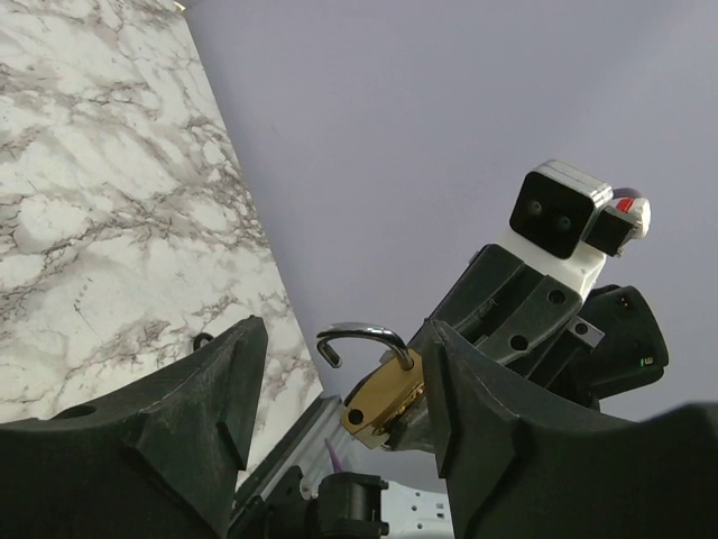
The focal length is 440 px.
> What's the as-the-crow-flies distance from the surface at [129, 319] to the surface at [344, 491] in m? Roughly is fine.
That's roughly 0.29 meters.
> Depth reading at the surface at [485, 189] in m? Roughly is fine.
Around 0.70 meters.
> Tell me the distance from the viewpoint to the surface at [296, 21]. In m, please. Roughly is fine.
It's roughly 0.73 meters from the lens.
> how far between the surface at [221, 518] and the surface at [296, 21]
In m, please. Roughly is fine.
I'd say 0.80 meters.
